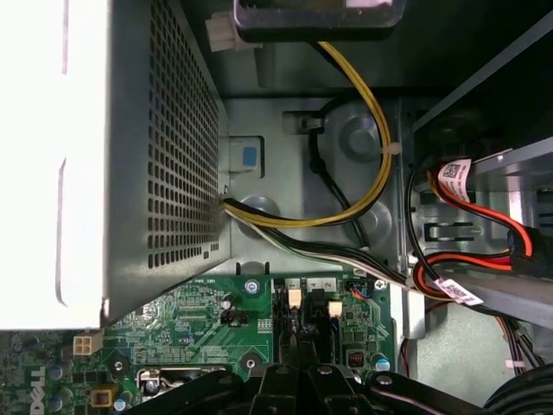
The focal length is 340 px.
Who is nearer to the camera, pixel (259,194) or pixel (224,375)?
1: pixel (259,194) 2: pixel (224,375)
2
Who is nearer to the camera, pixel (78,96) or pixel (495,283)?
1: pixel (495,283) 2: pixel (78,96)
2
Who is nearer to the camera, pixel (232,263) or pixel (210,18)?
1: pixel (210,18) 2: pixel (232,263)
1
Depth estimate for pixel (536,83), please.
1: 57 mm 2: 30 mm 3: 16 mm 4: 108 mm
4
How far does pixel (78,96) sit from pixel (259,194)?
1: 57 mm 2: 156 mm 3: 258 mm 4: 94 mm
2
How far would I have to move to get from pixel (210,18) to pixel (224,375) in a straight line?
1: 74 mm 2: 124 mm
2
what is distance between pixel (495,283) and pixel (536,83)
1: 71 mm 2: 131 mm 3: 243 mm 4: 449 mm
1
